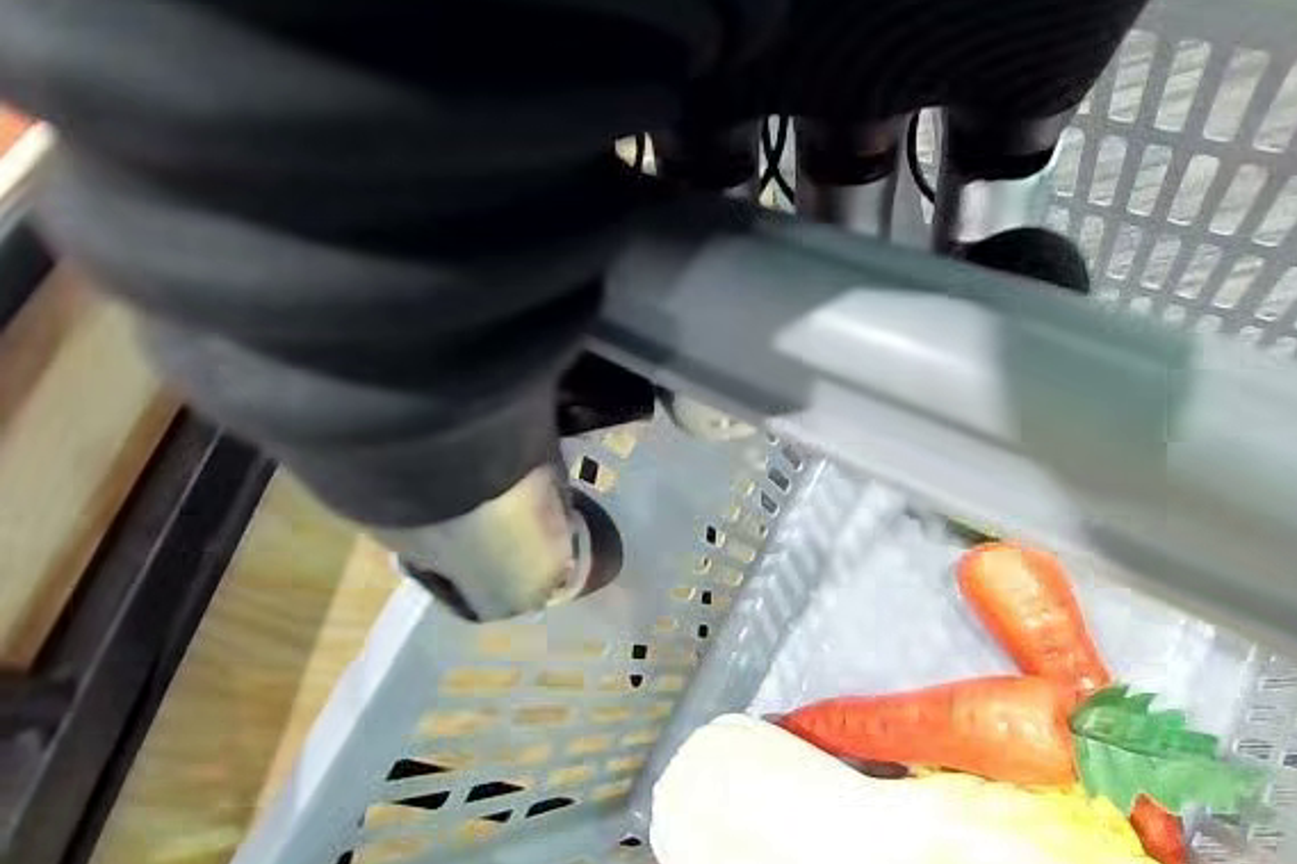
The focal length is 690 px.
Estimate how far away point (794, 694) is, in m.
0.33
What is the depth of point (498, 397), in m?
0.06
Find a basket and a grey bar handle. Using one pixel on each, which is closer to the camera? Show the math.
Basket: pixel (1259, 172), depth ≈ 20.1 cm
Grey bar handle: pixel (1268, 495), depth ≈ 5.6 cm
Compare the depths: 5.6 < 20.1
Closer to the camera: grey bar handle
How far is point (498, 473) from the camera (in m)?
0.07
